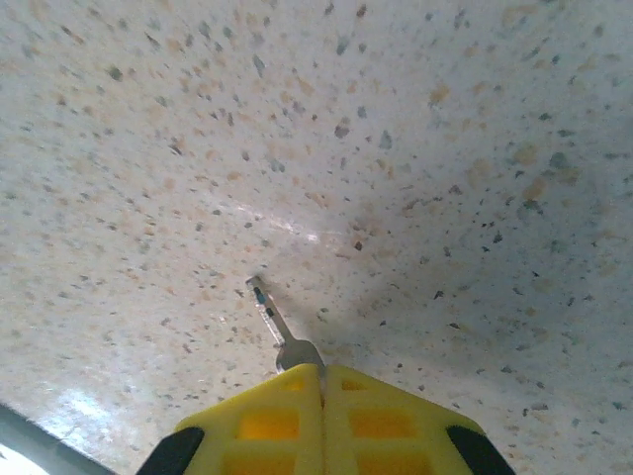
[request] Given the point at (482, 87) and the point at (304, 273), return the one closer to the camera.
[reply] point at (482, 87)
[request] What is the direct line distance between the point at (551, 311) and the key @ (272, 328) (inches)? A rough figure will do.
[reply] 3
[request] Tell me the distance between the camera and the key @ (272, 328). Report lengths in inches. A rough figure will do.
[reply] 4
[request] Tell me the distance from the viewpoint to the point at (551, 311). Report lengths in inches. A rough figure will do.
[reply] 3
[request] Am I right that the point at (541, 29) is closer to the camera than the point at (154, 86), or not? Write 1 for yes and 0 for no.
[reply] 1
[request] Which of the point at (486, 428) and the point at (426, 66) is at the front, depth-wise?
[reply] point at (426, 66)
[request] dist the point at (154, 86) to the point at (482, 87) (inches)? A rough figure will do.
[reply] 3
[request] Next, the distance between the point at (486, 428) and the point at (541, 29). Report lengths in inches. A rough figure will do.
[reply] 4
